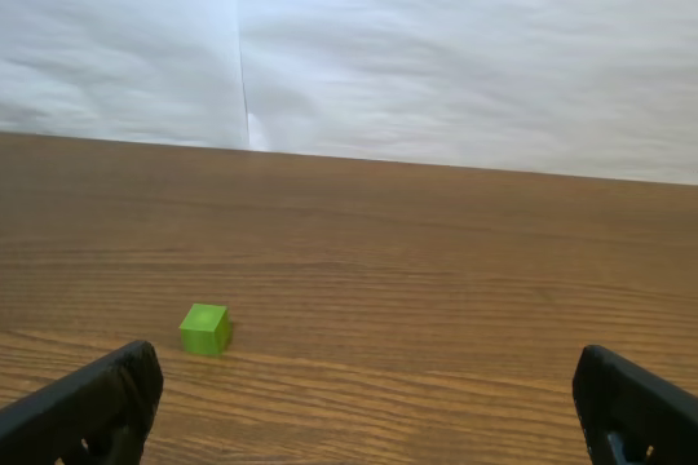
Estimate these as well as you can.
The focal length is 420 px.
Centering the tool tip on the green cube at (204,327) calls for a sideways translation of 12 cm left.
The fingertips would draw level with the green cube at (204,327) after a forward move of 16 cm.
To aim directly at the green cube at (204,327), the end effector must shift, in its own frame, down.
